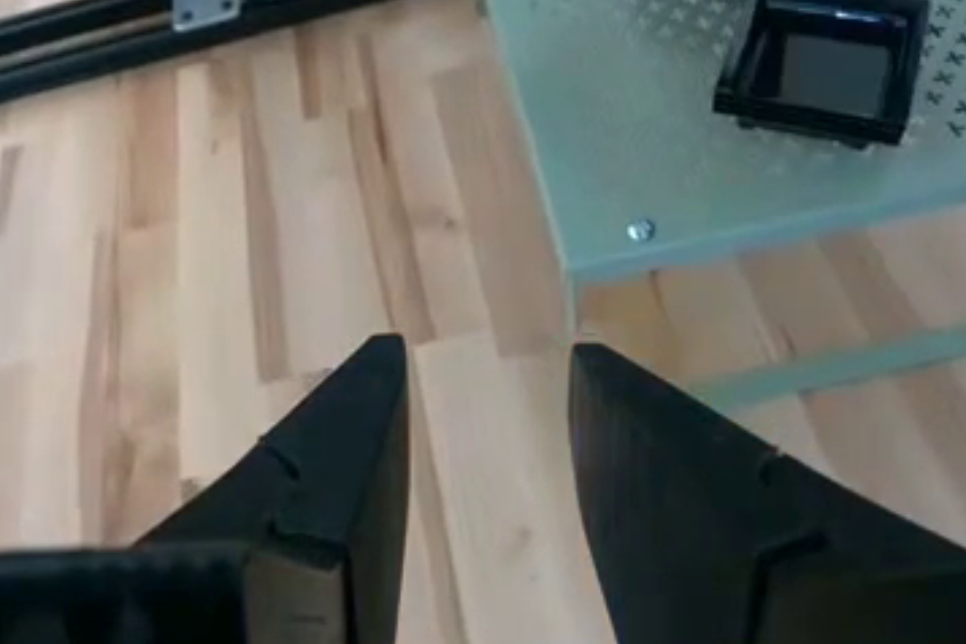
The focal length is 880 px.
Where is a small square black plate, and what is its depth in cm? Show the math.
Pixel: (821, 71)
Endpoints: (746, 45), (913, 78)
Size in pixels = sqrt((913 - 746)^2 + (78 - 45)^2) = 170 px
Actual size: about 5.8 cm
Depth = focal length * actual size / size in pixels = 880 * 5.8 / 170 = 30.0 cm
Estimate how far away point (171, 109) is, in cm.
61.3
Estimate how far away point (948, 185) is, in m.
0.298
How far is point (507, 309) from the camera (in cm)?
47.4
